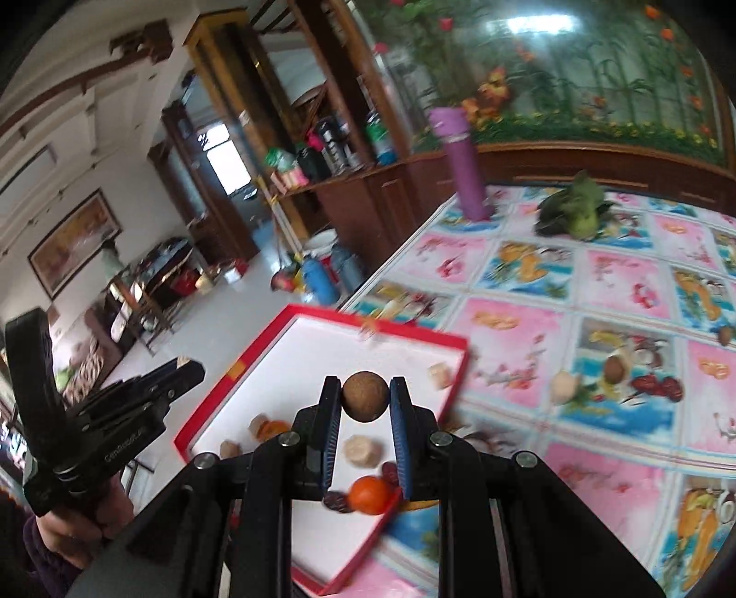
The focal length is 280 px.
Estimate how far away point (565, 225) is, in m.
0.344
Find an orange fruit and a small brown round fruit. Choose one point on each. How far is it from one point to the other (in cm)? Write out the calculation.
Orange fruit: pixel (369, 495), depth ≈ 17.4 cm
Small brown round fruit: pixel (364, 391), depth ≈ 11.0 cm
Gap in the image plane ≈ 10.1 cm
Depth gap = 17.4 − 11.0 = 6.4 cm
Distance = √(gap in the image plane² + depth gap²) = √(10.1² + 6.4²) = 12.0 cm
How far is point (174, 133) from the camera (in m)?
2.412
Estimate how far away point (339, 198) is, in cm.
158.5
